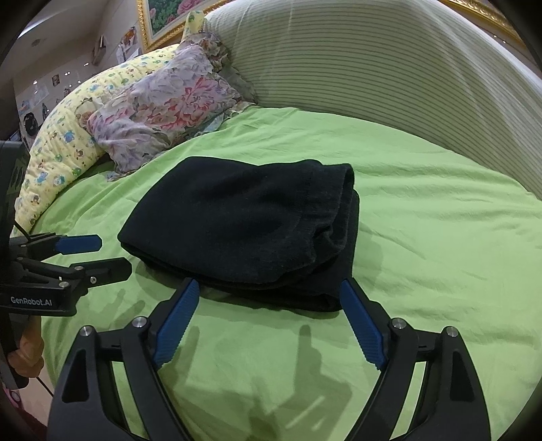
Not the pixel distance, the real one: how far is the spot at (388, 64) from the spot at (299, 107)? (in centimeters) No need to be exact.
24 cm
Not the pixel distance, the real one: how far is the spot at (319, 320) from the spot at (98, 253)? (in centimeters) No need to be exact.
32 cm
Not the pixel distance, the real one: how far is the spot at (316, 380) from the spot at (188, 210)? (in centimeters) No need to be exact.
19 cm
